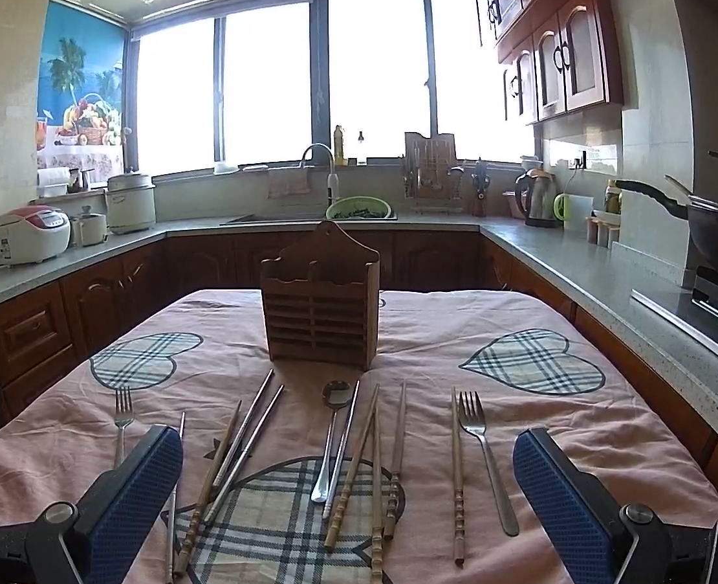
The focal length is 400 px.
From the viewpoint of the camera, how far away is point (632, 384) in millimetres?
439

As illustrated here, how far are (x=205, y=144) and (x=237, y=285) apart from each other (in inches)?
41.84

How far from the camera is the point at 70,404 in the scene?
0.37 m

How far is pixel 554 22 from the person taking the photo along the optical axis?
3.676 ft

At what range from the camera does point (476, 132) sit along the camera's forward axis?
2.13 m

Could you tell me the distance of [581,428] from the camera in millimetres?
336

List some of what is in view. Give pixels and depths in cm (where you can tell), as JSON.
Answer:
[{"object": "spoon", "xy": [331, 439], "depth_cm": 34.9}, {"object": "green bowl", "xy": [360, 208]}, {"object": "wooden utensil holder", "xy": [321, 302], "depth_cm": 47.7}]

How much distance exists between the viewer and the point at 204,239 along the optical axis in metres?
1.70

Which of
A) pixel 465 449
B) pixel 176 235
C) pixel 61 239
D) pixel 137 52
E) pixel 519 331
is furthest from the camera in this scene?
pixel 137 52

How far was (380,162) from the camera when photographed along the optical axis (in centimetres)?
207.7

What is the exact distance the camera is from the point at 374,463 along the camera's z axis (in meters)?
0.32

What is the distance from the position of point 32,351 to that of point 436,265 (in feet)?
5.04

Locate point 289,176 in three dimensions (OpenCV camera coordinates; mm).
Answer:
(-379, -639, 2113)

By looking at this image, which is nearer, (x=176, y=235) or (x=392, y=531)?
(x=392, y=531)

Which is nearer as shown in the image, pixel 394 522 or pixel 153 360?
pixel 394 522

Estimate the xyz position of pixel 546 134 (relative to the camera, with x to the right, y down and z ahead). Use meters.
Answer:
(1.119, -0.949, 2.062)

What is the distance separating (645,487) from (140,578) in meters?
0.40

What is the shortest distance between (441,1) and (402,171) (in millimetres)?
1142
